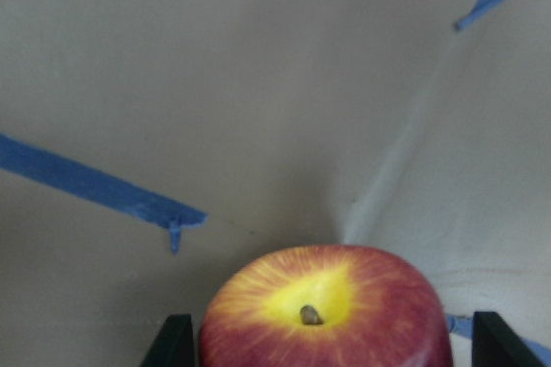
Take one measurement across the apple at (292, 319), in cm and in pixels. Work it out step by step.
True size ≈ 6.8 cm
Opposite edges: (204, 319), (443, 319)
Apparent size = 443 − 204 = 239 px
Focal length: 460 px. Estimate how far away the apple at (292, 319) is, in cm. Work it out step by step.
Distance = focal length × true size ÷ apparent size = 460 × 6.8 ÷ 239 = 13.1 cm
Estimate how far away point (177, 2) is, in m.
0.133
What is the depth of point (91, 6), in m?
0.127
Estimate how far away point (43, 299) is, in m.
0.145
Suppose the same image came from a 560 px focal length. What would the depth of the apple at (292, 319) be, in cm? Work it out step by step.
Distance = focal length × true size ÷ apparent size = 560 × 6.8 ÷ 239 = 15.9 cm
